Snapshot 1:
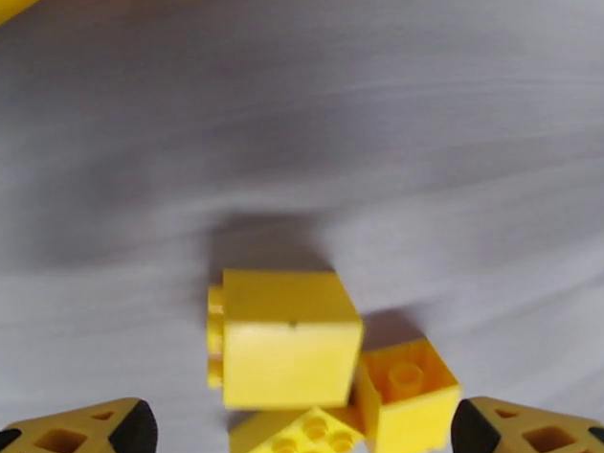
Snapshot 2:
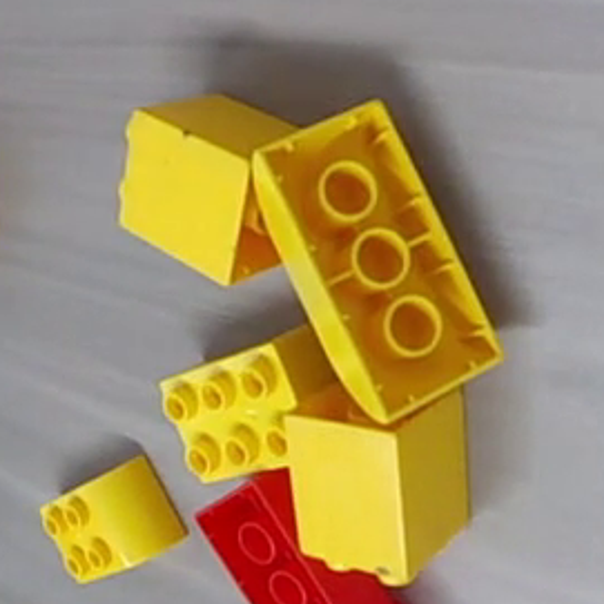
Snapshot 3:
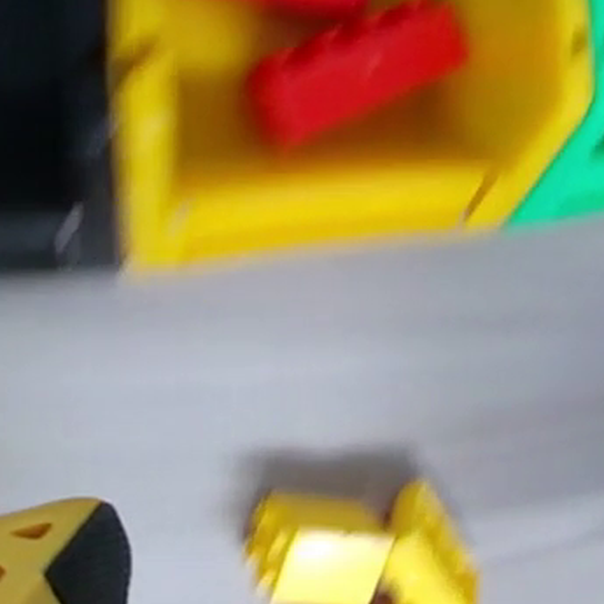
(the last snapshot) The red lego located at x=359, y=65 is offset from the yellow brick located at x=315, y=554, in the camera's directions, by 1.5cm right, 15.9cm up and 2.0cm back.
